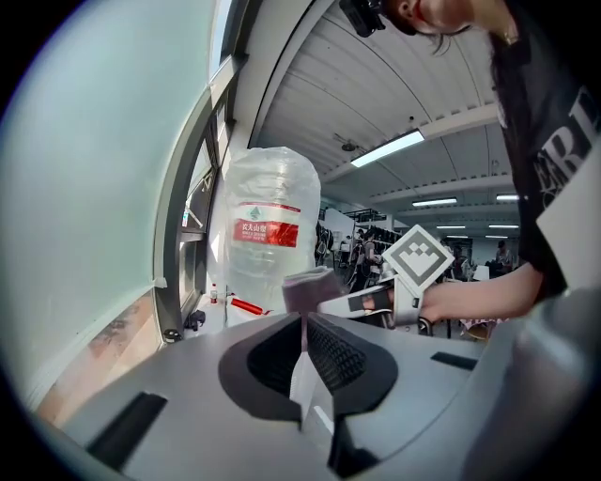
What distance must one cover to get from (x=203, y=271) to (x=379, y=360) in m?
1.790

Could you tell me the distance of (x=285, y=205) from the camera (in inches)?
13.18

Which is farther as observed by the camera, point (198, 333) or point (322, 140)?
point (322, 140)

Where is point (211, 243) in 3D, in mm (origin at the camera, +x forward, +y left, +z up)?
(1455, 1030, -27)

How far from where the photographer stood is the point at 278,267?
1.111 ft

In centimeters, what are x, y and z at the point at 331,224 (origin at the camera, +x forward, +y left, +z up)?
(461.8, -96.9, 57.4)

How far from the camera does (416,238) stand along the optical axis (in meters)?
0.152

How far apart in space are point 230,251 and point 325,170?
337.9 centimetres

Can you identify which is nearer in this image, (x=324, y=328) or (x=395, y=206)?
(x=324, y=328)

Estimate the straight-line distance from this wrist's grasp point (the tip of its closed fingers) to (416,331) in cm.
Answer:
13.9

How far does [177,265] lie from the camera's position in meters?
0.611

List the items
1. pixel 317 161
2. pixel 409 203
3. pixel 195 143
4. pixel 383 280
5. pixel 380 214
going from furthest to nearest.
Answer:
pixel 380 214
pixel 409 203
pixel 317 161
pixel 195 143
pixel 383 280

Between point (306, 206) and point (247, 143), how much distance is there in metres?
1.874

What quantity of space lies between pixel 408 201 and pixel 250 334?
489.8 cm

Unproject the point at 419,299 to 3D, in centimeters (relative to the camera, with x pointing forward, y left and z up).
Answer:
(12.6, -13.0, -6.5)

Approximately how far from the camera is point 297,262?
367mm

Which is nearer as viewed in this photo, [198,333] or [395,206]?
[198,333]

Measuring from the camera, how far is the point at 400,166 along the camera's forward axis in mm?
2346

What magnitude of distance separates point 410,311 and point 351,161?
2533 mm

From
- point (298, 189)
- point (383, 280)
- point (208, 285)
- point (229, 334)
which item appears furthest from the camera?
point (208, 285)

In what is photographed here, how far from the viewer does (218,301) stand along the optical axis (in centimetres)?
128.7

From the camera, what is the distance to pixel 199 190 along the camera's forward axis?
4.397 ft

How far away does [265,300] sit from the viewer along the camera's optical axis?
0.347m

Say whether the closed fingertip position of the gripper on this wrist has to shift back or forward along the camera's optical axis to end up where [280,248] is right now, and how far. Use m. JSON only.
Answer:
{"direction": "forward", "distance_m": 0.225}

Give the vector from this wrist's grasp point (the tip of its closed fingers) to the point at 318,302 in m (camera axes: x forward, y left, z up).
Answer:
(0.099, -0.017, -0.040)

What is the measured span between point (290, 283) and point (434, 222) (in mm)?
6346

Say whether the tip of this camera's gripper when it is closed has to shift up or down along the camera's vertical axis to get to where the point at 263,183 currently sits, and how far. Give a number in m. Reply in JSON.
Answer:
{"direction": "up", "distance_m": 0.194}
